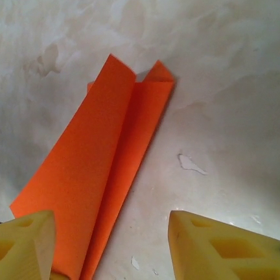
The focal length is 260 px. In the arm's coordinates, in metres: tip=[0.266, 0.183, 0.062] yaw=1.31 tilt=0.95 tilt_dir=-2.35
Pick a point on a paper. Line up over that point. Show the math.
Paper: at (105, 157)
Spot straight below the gripper: (192, 195)
Offset right in the picture ≈ -0.033 m
Offset up in the picture ≈ 0.019 m
Picture right, in the arm's axes = (cos(yaw), sin(yaw)) = (cos(1.31), sin(1.31)) = (0.258, 0.966)
Picture up, in the arm's axes = (-sin(yaw), cos(yaw)) = (-0.966, 0.258)
Move = offset right × picture right + offset up × picture up = -0.033 × (0.258, 0.966) + 0.019 × (-0.966, 0.258) = (-0.027, -0.027) m
Goal = tip + move = (0.266, 0.183) + (-0.027, -0.027) = (0.239, 0.156) m
Length of the move = √((-0.027)² + (-0.027)²) = 0.038 m
Lined up before the move (within 0.02 m)? 0.038 ≥ 0.02, so no
